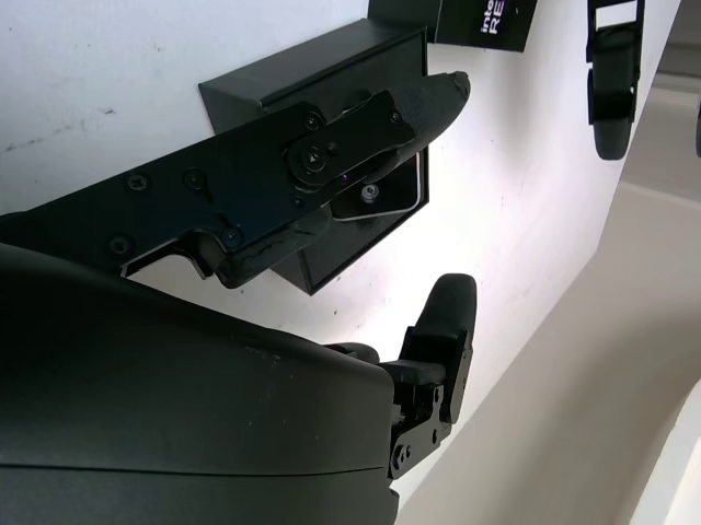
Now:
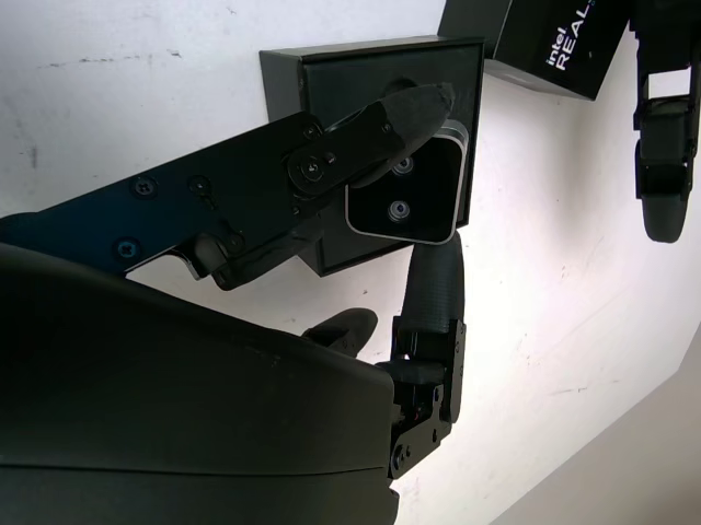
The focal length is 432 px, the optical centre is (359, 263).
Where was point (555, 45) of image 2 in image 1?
[487, 12]
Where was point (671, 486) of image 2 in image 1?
[599, 343]
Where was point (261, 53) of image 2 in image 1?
[200, 86]
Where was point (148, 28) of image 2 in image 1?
[72, 93]
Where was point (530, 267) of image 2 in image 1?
[475, 207]
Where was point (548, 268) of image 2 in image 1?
[490, 202]
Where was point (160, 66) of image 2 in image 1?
[96, 129]
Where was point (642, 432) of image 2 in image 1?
[572, 306]
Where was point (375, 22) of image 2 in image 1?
[306, 19]
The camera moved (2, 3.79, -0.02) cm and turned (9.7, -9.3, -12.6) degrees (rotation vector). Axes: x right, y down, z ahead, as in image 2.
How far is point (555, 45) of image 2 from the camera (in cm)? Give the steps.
Same point in image 1: (487, 12)
Lens distortion: small
With the camera's turn undone = (487, 12) rotated by (-9.7, 9.3, 12.6) degrees = (599, 128)
Shift in y = 128 − 45 = 83 px
Pixels from centre = 128 − 263 = -135 px
Depth = (focal length × move down − pixels from centre × move ahead) / shift = (432 × 3.79 − (-135) × (-0.02)) / 83 = (1637.28 − 2.7) / 83 = 1634.58 / 83 = 19.7 cm
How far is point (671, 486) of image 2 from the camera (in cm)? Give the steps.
Same point in image 1: (599, 343)
Lens distortion: small
With the camera's turn undone = (599, 343) rotated by (-9.7, 9.3, 12.6) degrees = (682, 505)
Shift in y = 505 − 486 = 19 px
Pixels from centre = 505 − 263 = 242 px
Depth = (focal length × move down − pixels from centre × move ahead) / shift = (432 × 3.79 − 242 × (-0.02)) / 19 = (1637.28 − (-4.84)) / 19 = 1642.12 / 19 = 86.4 cm
